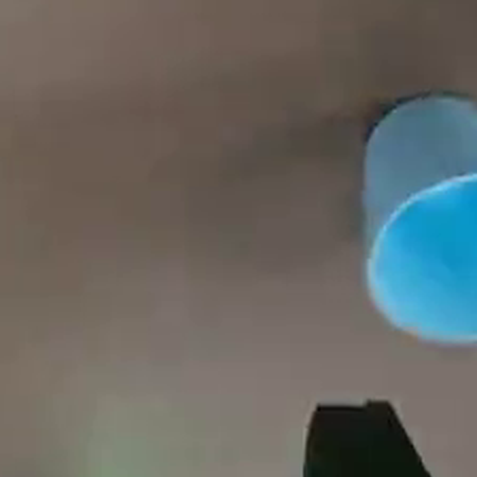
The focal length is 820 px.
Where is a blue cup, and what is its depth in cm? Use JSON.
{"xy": [463, 217], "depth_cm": 36.5}
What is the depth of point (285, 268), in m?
0.41
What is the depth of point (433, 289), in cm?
33.4
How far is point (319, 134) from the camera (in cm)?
37.0
